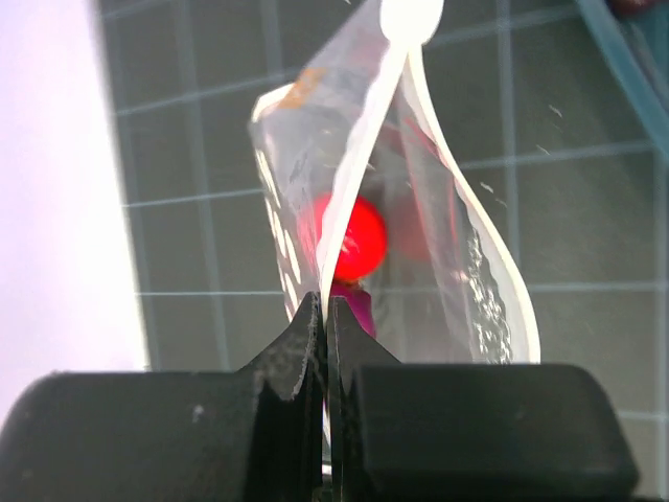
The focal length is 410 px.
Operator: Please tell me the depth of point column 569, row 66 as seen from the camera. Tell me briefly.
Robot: Point column 569, row 66 is at a depth of 31.4 centimetres.
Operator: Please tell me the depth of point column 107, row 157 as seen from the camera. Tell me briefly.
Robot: Point column 107, row 157 is at a depth of 49.2 centimetres.
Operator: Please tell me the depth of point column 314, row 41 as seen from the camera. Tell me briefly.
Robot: Point column 314, row 41 is at a depth of 38.2 centimetres.
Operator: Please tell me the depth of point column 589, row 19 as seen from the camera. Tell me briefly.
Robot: Point column 589, row 19 is at a depth of 24.7 centimetres.
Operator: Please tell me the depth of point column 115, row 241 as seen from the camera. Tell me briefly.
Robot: Point column 115, row 241 is at a depth of 50.8 centimetres.
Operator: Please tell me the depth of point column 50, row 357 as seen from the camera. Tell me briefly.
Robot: Point column 50, row 357 is at a depth of 46.7 centimetres.
